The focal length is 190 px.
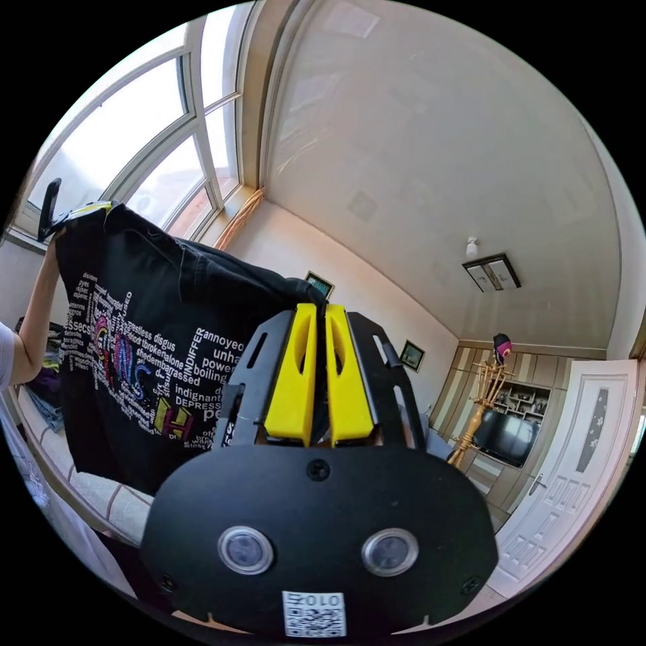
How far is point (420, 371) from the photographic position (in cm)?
333.0

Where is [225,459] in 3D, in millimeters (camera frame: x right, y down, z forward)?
(-30, 40, 45)

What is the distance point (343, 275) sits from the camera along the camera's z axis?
288.6 cm

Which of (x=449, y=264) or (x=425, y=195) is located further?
(x=449, y=264)

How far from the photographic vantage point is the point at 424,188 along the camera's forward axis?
133.6 cm

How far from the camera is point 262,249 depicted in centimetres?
251.1

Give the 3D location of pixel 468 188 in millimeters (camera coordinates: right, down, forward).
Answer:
(1261, -1215, 1071)

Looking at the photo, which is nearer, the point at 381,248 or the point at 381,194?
the point at 381,194

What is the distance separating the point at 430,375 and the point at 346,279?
2557mm

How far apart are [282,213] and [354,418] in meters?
3.181

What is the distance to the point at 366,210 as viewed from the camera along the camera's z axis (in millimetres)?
1989

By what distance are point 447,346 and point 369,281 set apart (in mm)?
2295

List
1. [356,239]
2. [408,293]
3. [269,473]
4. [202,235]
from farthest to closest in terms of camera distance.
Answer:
[408,293]
[356,239]
[202,235]
[269,473]

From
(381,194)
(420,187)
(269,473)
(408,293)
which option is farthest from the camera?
(408,293)

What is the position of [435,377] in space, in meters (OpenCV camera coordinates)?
(2.324, 1.021, 3.458)

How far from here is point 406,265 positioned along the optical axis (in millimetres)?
2559

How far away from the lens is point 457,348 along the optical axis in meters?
3.613

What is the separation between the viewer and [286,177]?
194.3cm

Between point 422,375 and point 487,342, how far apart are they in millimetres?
1651

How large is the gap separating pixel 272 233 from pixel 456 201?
7.900 ft

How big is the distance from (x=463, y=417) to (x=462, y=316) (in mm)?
2071

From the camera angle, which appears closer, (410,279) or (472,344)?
(410,279)

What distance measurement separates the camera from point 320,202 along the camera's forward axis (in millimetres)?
2176
